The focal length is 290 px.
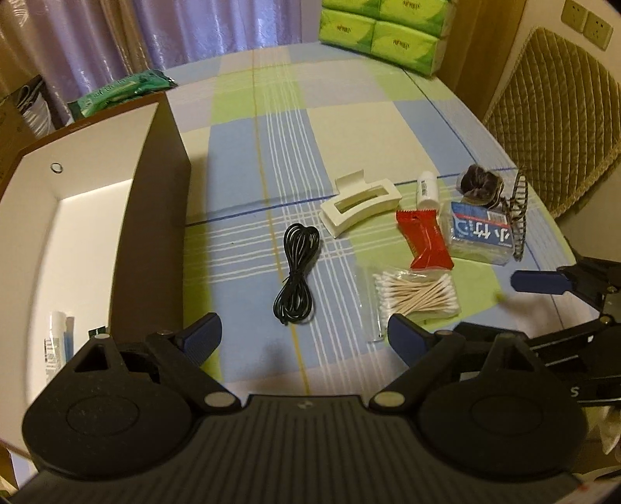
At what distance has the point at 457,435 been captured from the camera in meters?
0.044

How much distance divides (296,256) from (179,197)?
0.478ft

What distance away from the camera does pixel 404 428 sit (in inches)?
1.98

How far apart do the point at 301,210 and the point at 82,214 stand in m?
0.302

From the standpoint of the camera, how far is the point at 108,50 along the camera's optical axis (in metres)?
0.893

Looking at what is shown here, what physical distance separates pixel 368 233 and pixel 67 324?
353 millimetres

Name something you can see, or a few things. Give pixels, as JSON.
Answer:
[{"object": "chair", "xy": [550, 116]}]

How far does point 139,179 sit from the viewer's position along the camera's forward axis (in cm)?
18.9

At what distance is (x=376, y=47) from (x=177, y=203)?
0.487 meters

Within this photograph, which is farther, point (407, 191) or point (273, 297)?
point (407, 191)

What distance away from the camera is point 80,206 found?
0.317 m

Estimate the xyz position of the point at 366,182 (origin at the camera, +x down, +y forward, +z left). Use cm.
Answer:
(-7.7, 33.1, -7.2)

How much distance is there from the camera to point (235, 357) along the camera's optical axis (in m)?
0.235

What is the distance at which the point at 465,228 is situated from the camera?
26.4 centimetres

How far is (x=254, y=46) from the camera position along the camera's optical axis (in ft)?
3.889

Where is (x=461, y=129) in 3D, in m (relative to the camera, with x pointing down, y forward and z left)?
(-0.189, 0.388, -0.248)

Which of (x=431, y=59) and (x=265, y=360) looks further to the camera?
(x=431, y=59)

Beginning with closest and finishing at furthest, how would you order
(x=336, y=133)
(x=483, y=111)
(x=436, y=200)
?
(x=436, y=200)
(x=336, y=133)
(x=483, y=111)
